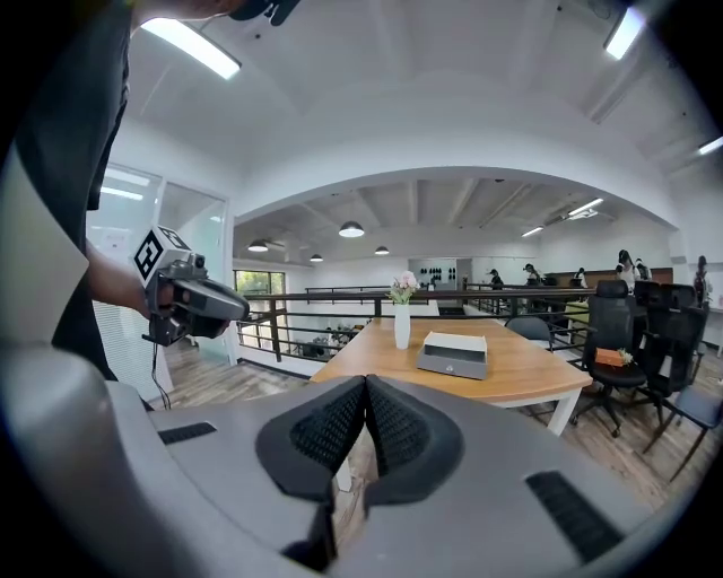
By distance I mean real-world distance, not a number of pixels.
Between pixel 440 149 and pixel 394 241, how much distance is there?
466.9 cm

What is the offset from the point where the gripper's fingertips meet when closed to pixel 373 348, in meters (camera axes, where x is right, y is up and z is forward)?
(0.058, -0.240, 0.758)

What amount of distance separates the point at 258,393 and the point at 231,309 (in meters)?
2.20

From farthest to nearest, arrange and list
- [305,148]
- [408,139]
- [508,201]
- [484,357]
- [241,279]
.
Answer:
[241,279], [508,201], [305,148], [408,139], [484,357]

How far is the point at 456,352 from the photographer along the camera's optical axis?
662 mm

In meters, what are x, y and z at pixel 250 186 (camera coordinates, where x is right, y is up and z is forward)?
(-1.818, 1.692, 2.198)

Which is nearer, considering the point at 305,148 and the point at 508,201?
the point at 305,148

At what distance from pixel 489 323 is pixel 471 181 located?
160.60 inches

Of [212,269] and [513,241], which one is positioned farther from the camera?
[513,241]

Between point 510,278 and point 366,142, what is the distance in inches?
280.39

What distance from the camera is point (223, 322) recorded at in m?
0.19

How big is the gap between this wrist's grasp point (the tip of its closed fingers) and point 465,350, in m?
0.73

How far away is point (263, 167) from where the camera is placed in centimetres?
209.6

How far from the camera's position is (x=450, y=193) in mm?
4017

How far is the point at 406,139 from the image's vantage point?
1.51 metres

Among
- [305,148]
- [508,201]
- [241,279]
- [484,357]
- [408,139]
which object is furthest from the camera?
[241,279]

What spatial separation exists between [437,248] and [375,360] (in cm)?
611.2

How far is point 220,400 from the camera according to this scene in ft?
4.64

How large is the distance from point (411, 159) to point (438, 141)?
39.9 cm

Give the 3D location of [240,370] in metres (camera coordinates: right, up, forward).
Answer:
(-1.863, -1.192, 2.120)

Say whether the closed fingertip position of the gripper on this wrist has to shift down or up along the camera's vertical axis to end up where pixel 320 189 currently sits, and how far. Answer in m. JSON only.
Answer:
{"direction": "up", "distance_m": 1.313}

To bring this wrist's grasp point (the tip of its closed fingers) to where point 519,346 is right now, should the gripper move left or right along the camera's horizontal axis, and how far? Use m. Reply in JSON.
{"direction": "right", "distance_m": 0.834}

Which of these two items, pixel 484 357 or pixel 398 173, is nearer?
pixel 484 357

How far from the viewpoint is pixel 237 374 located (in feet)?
6.64

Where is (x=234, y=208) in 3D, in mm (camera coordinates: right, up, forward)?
(-2087, 1357, 2219)

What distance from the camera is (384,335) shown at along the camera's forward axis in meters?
1.06

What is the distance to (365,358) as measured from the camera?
745 mm
